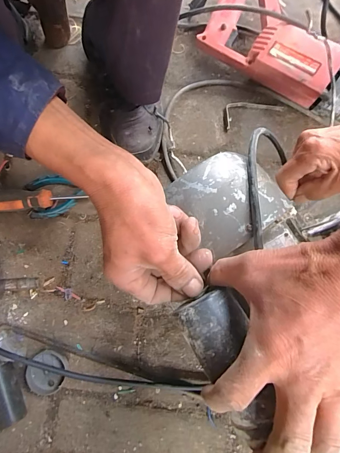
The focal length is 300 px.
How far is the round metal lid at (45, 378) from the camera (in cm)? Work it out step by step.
Edges: (46, 349), (46, 395)
True span ≈ 6.4 cm
Apparent span = 395 - 349 = 46 px
Distance from the camera = focal length · true span / apparent span = 300 · 6.4 / 46 = 41.7 cm
